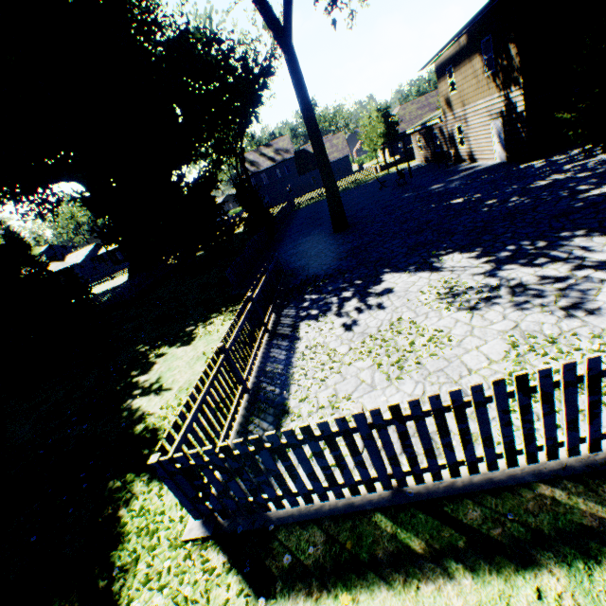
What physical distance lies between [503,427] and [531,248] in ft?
20.2

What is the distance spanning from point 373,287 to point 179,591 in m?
7.36

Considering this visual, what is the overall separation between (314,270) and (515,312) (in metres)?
7.80

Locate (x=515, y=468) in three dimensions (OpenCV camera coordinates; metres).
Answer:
(2.26, 1.76, 3.22)

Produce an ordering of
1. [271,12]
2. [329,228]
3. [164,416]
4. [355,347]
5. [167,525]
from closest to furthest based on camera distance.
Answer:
[167,525] → [355,347] → [164,416] → [271,12] → [329,228]

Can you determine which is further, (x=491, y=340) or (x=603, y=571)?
(x=491, y=340)

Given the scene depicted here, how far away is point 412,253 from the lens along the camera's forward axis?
32.8ft

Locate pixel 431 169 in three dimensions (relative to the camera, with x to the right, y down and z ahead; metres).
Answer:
(10.49, -10.88, 24.78)

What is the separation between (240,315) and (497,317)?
5.36 meters

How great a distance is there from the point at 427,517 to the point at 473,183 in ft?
53.9

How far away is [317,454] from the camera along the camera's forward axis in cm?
335

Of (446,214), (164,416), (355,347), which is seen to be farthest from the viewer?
(446,214)

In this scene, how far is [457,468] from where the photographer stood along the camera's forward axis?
3.29 metres

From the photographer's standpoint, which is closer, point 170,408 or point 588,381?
point 588,381

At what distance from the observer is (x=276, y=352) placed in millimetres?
7512

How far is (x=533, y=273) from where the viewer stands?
639 centimetres

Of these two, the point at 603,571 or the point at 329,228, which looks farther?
the point at 329,228

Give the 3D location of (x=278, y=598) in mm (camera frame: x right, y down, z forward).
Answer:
(-243, 2979, 3051)

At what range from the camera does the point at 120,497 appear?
16.6ft

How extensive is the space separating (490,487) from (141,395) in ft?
26.7

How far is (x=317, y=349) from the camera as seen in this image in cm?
690

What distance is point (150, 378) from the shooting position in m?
9.04

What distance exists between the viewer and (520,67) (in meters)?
13.6
